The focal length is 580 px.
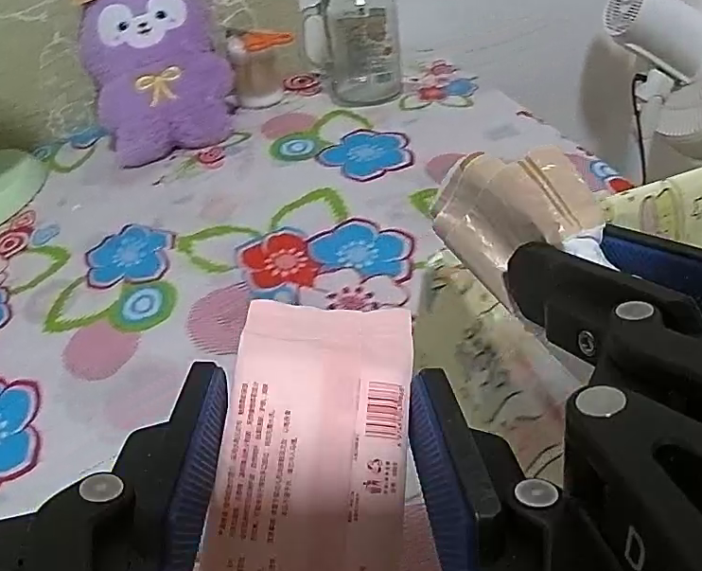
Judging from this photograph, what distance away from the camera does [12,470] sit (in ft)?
0.908

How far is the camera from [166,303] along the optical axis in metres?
0.377

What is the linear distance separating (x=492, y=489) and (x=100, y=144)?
618mm

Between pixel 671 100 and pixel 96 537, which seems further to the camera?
pixel 671 100

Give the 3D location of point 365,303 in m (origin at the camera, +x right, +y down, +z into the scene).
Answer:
(0.009, 0.011, 0.359)

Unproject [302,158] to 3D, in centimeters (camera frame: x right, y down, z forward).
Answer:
(-4.3, -11.3, 51.1)

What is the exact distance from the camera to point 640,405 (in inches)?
2.83

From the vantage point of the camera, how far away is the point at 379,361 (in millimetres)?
128

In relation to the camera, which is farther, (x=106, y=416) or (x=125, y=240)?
(x=125, y=240)

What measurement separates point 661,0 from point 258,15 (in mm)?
517

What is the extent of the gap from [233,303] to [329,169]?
175 millimetres

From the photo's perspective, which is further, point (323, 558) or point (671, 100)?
point (671, 100)

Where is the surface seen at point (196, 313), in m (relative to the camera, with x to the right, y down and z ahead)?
(-0.099, 0.019, 0.367)

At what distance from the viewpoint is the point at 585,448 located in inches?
2.74

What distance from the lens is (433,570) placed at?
22.8 cm

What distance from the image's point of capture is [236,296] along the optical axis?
376 mm

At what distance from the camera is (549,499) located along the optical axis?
0.241 feet

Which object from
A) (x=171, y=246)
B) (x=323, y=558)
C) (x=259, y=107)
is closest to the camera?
(x=323, y=558)

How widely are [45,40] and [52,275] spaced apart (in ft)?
1.052

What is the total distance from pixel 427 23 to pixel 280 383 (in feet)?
2.263

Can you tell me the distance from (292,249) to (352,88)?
0.244m

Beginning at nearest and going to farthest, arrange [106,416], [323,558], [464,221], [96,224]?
1. [323,558]
2. [464,221]
3. [106,416]
4. [96,224]

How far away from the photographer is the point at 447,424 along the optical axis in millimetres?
99
